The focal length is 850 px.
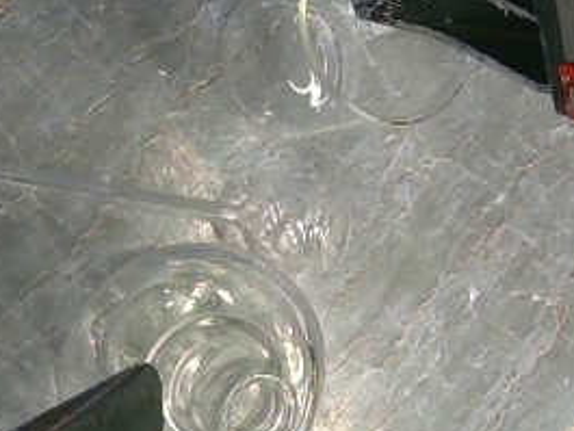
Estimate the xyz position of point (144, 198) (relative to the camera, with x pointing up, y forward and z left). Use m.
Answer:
(0.005, 0.291, 0.046)

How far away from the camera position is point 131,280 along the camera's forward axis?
0.951ft

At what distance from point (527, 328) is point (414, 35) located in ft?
0.430

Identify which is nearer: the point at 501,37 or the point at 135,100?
the point at 501,37

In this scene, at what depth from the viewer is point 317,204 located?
0.314 m

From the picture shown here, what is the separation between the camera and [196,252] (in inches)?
11.71

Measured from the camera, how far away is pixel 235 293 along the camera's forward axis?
0.303 metres

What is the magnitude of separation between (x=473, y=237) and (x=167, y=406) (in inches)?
5.39

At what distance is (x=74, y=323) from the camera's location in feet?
0.929

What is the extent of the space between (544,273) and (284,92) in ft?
0.455

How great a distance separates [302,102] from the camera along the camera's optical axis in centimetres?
31.1

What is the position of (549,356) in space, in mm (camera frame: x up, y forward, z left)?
(-61, 358, -114)

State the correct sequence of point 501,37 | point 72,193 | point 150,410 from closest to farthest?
point 150,410, point 501,37, point 72,193

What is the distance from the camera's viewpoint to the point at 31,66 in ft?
0.910

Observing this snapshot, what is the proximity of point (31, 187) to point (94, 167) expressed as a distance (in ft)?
0.065

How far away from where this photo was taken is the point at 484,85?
0.340m

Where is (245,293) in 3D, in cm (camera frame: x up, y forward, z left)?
(-2.8, 30.4, 1.4)

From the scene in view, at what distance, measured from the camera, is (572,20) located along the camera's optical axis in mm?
192

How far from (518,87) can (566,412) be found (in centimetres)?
14.5

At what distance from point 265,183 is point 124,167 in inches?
1.92

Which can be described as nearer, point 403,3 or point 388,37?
point 403,3

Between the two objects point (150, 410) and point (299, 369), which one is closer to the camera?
point (150, 410)

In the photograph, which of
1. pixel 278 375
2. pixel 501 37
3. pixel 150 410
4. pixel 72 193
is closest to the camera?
pixel 150 410
